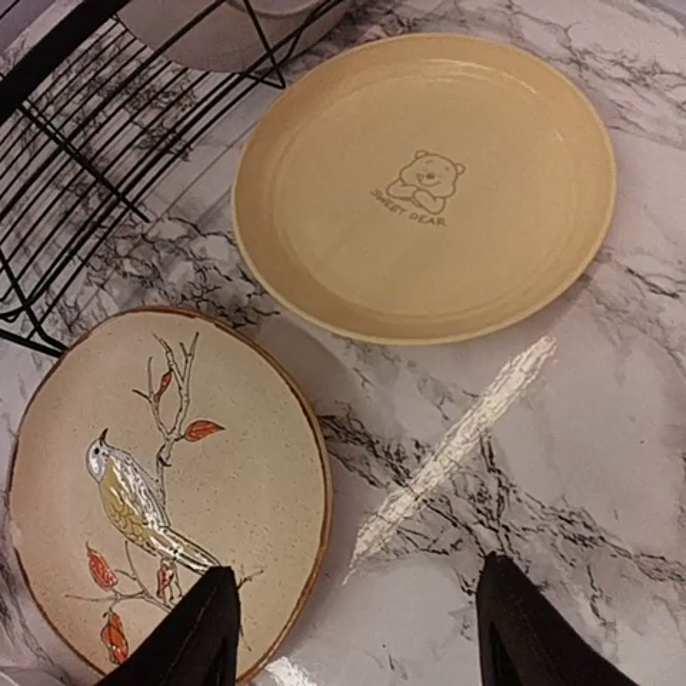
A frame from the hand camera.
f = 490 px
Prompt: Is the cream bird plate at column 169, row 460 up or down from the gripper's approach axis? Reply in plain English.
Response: To aim directly at the cream bird plate at column 169, row 460, the end effector must shift, in its own frame, down.

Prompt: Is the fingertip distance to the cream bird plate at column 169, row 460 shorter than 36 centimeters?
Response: Yes

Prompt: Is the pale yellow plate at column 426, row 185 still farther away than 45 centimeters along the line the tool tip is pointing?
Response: No

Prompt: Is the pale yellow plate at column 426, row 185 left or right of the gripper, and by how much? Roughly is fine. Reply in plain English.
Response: 4 centimeters right to line up with the pale yellow plate at column 426, row 185.

